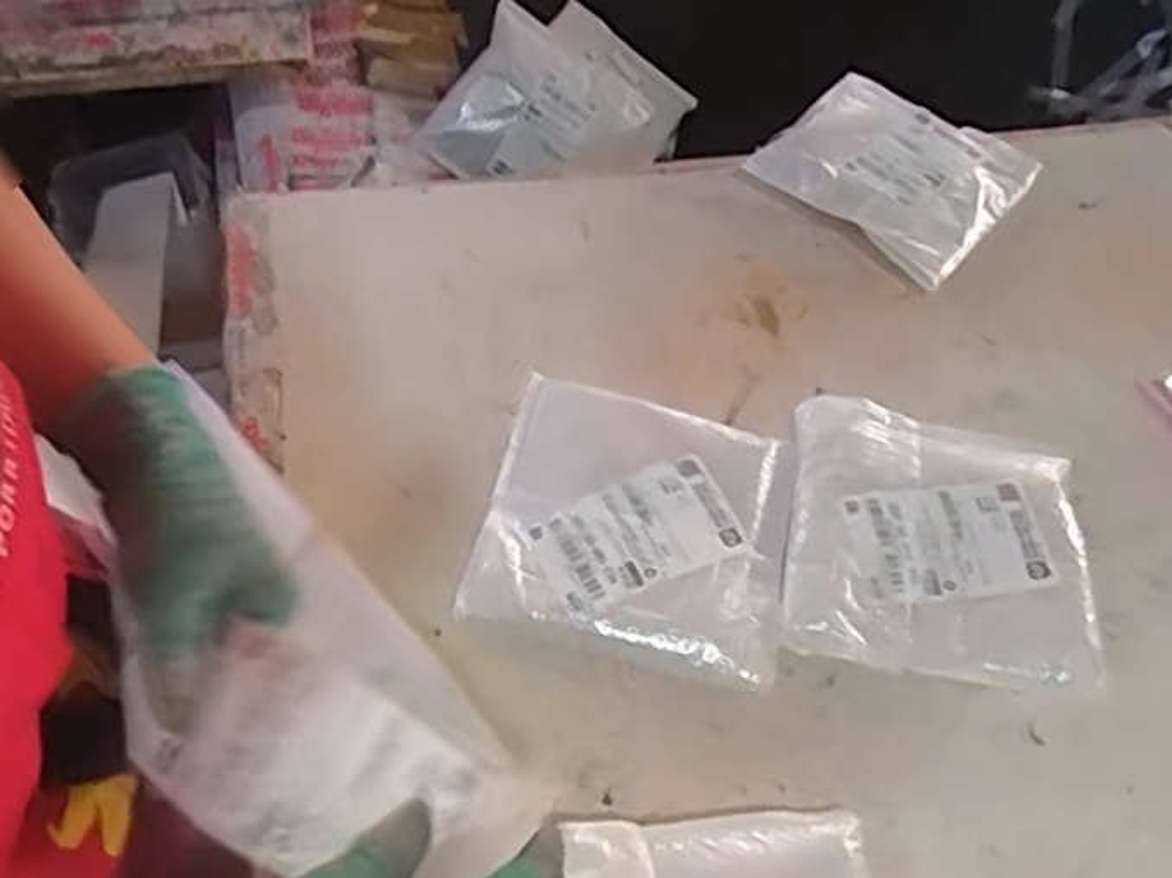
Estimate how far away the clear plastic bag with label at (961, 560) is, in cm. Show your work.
Endpoints: (783, 582), (1092, 582)
Actual size ≈ 20.4 cm
Size in pixels = 1092 − 783 = 309 px
Focal length ≈ 990 px
Depth = focal length × actual size ÷ size in pixels = 990 × 20.4 ÷ 309 = 65.4 cm
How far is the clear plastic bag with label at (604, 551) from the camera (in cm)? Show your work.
Endpoints: (489, 497), (782, 574)
Actual size ≈ 19.7 cm
Size in pixels = √((782 − 489)² + (574 − 497)²) = 303 px
Depth = focal length × actual size ÷ size in pixels = 990 × 19.7 ÷ 303 = 64.4 cm
